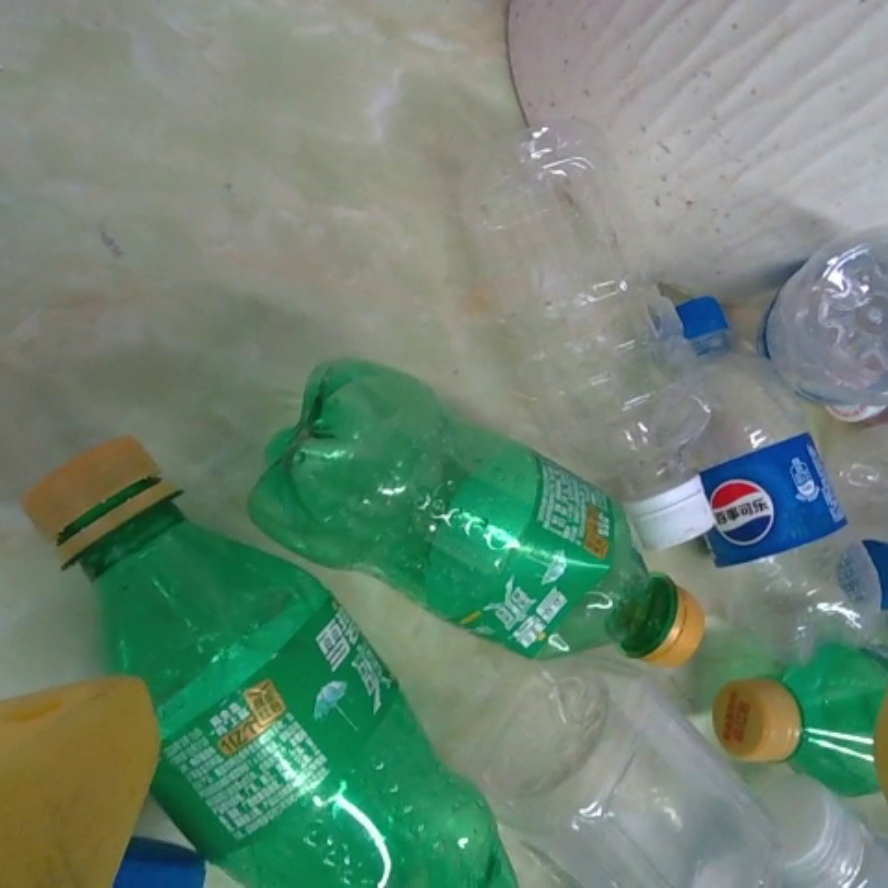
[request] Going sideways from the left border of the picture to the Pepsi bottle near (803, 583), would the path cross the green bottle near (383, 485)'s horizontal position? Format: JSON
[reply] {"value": "yes"}
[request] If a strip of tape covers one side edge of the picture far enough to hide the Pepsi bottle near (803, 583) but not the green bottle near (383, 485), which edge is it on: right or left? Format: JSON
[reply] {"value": "right"}
